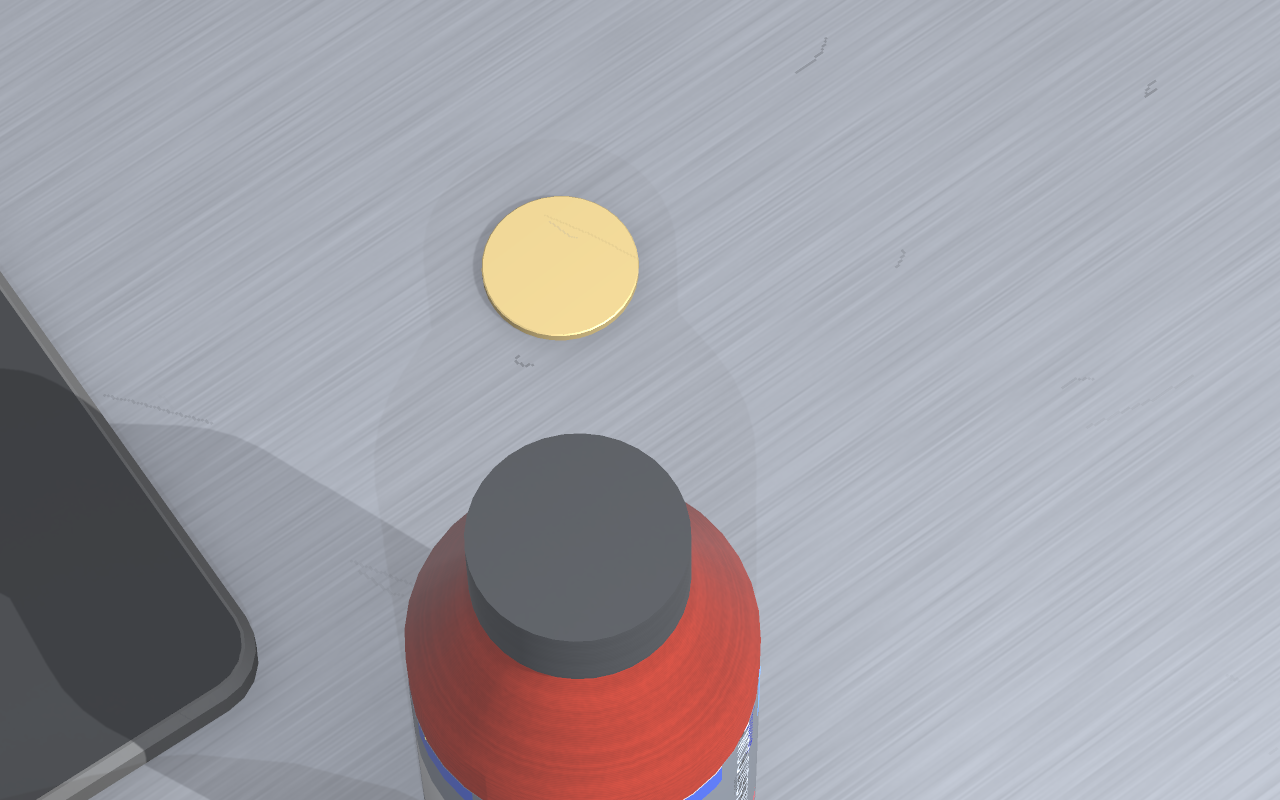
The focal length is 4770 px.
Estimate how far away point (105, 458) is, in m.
0.745
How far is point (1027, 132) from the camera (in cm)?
77.8
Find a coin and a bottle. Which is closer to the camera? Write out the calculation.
Coin: pixel (560, 268), depth ≈ 76.6 cm
Bottle: pixel (584, 638), depth ≈ 62.2 cm
Compare the depths: 62.2 < 76.6
Closer: bottle
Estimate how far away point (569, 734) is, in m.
0.641
